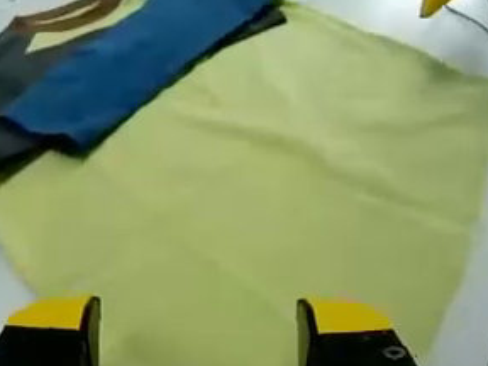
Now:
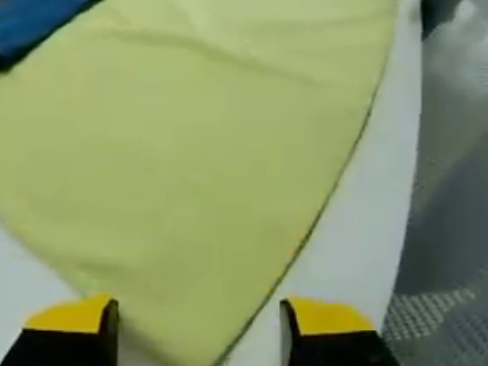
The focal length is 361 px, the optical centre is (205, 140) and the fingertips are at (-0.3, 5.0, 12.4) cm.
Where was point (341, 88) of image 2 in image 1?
[444, 215]
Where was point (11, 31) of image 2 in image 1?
[83, 103]
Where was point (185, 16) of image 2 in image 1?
[280, 103]
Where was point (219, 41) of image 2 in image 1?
[318, 141]
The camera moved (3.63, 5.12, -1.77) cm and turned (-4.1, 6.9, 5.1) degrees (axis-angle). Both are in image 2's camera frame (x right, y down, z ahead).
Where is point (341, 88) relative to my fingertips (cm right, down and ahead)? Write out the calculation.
Same point in image 1: (444, 215)
Lens distortion: too large to triangulate
Depth by eye: about 21.6 cm
Right of the camera: about 8.6 cm
Down from the camera: about -3.3 cm
Offset = (right, down, depth) - fingertips = (8.6, -3.3, 21.6) - (-0.3, 5.0, 12.4) = (8.9, -8.3, 9.2) cm
Is that point where the fingertips would close? no
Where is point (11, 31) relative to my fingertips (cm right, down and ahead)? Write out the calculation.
Same point in image 1: (83, 103)
Lens distortion: too large to triangulate
Depth by eye: about 24.4 cm
Right of the camera: about -15.2 cm
Down from the camera: about -8.5 cm
Offset = (right, down, depth) - fingertips = (-15.2, -8.5, 24.4) - (-0.3, 5.0, 12.4) = (-14.9, -13.5, 12.0) cm
Is that point where the fingertips would close? no
